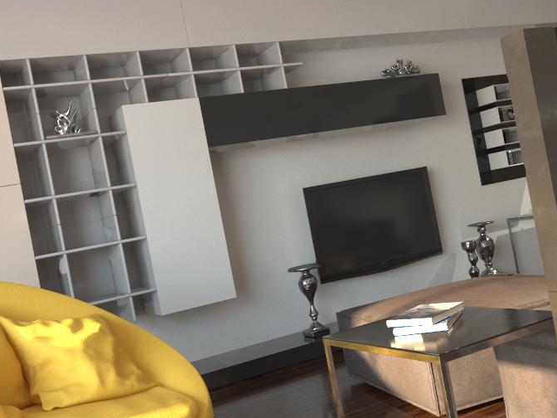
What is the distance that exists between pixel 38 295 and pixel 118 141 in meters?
1.72

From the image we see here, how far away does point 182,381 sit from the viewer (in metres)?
2.83

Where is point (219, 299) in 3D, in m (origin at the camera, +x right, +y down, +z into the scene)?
(-0.37, 0.56, 4.56)

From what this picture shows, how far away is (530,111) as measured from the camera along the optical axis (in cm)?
158

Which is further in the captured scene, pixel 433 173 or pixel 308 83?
pixel 433 173

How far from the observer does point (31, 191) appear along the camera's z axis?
4489mm

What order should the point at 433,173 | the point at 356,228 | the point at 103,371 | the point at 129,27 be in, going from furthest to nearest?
the point at 433,173, the point at 356,228, the point at 129,27, the point at 103,371

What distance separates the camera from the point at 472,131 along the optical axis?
600 cm

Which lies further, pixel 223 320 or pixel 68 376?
pixel 223 320

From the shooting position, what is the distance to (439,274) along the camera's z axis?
18.9 ft

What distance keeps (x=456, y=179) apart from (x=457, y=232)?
1.42 feet

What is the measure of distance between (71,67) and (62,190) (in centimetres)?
77

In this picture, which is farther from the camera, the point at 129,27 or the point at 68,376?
the point at 129,27

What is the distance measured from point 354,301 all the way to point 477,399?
2399 mm

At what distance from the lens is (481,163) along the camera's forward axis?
602cm

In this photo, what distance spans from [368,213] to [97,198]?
1.94m

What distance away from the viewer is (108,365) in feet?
8.70

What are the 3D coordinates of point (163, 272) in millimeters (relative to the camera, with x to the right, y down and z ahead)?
(-690, 382, 4422)

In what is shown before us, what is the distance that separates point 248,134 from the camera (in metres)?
4.73

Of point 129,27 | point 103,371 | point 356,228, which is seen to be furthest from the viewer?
point 356,228

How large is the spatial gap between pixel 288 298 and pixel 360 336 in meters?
3.00

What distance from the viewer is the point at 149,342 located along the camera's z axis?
119 inches

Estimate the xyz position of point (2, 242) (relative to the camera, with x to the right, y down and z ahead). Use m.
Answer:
(-1.51, 0.18, 4.06)
